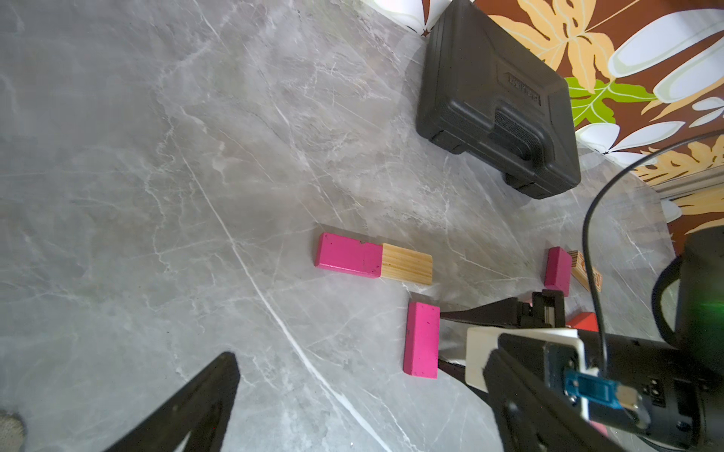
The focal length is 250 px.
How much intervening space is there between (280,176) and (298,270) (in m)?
0.083

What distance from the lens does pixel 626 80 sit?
1.410 feet

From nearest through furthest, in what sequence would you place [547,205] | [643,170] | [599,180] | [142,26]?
[142,26] < [547,205] < [599,180] < [643,170]

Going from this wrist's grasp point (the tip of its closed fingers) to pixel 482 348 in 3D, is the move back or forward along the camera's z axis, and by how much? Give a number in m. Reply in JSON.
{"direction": "forward", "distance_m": 0.051}

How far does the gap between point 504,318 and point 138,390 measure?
262 millimetres

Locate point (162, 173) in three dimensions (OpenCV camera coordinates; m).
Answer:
(-0.154, -0.036, 0.198)

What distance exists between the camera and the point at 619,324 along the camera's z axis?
1.317 feet

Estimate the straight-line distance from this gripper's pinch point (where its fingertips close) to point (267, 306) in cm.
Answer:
13.3

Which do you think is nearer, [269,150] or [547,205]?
[269,150]

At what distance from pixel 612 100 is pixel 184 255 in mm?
698

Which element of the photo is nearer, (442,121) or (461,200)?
(442,121)

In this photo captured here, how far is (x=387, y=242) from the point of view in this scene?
0.873 feet

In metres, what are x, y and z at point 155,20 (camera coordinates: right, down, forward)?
(-0.183, -0.170, 0.227)

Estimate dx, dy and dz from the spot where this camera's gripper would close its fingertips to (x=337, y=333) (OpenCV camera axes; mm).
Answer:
(-20, 40, 126)

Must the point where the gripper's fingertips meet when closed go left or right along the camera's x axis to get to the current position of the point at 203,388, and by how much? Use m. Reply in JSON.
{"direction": "left", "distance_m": 0.047}

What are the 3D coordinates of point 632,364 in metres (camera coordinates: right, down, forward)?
(0.175, 0.085, 0.163)

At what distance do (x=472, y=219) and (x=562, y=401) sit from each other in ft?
0.910

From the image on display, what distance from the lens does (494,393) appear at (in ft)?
0.294

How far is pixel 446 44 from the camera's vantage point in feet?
1.018

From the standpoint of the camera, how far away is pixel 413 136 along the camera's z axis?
0.321 metres

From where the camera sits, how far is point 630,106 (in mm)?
471

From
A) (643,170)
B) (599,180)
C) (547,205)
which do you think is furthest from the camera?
(643,170)

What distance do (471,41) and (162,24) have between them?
327 millimetres

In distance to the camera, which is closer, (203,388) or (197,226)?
(203,388)

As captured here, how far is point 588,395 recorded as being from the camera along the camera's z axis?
0.114m

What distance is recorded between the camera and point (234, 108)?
0.235 meters

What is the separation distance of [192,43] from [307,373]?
0.293 metres
